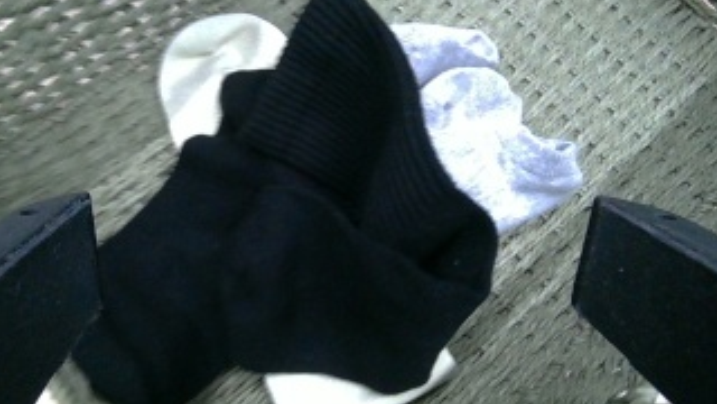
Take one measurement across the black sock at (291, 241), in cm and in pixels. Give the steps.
Physical span ≈ 14.0 cm
Edges: (180, 158), (440, 351)
Span in the image = √((440 − 180)² + (351 − 158)²) = 324 px
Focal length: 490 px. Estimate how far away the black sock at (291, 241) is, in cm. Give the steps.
Distance = focal length × physical span ÷ span in the image = 490 × 14.0 ÷ 324 = 21.2 cm
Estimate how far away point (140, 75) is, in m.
0.252
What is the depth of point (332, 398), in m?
0.207
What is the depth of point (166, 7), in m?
0.239
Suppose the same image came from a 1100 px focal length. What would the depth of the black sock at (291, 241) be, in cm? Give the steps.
Distance = focal length × physical span ÷ span in the image = 1100 × 14.0 ÷ 324 = 47.5 cm
